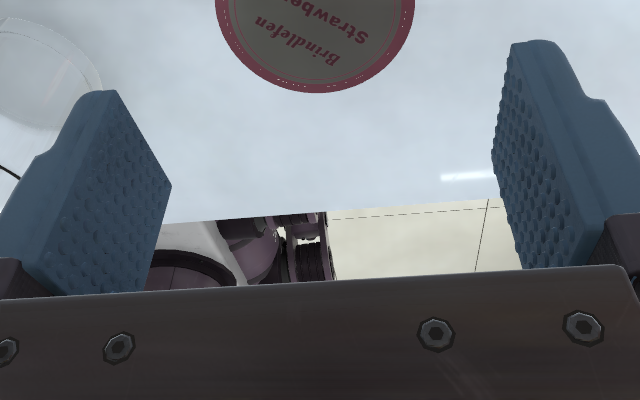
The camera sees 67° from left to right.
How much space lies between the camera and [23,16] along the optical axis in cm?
24.5

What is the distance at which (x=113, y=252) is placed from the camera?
0.375 ft

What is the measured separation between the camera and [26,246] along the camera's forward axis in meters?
0.092

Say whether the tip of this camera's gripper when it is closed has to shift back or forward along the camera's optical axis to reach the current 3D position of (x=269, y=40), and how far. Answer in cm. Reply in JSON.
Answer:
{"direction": "forward", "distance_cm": 4.7}

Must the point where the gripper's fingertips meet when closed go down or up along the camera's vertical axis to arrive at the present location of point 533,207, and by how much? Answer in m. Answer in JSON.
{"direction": "down", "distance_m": 0.022}

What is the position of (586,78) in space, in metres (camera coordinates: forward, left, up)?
(0.268, -0.147, 0.067)

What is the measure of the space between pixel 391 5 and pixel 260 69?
5.4cm

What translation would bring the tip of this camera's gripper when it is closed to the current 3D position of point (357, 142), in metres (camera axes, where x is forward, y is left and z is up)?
(0.179, -0.025, 0.017)

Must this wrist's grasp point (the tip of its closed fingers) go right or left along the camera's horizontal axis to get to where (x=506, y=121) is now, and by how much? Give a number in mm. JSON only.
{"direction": "right", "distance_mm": 46}

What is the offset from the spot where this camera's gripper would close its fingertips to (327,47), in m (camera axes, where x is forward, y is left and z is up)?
(0.048, -0.004, 0.036)

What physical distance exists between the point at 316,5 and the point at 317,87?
0.114 feet

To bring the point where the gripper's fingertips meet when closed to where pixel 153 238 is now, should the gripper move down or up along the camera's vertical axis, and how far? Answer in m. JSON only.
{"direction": "down", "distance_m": 0.031}

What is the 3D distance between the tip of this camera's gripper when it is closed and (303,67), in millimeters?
63

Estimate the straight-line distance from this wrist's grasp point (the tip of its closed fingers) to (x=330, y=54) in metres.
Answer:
0.061

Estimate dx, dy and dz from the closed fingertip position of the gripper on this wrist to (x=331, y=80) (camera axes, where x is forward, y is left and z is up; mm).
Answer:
(60, -6, 27)

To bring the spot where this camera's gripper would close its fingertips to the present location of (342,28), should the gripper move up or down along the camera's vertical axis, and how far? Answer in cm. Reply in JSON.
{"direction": "up", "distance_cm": 4.1}

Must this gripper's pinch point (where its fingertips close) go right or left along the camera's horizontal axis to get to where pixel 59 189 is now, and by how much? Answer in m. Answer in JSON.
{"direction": "left", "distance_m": 0.053}

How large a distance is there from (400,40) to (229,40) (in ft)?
0.204

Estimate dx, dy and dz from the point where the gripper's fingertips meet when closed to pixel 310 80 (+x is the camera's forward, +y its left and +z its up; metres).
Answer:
(0.060, 0.002, 0.027)

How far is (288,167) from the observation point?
0.328 m
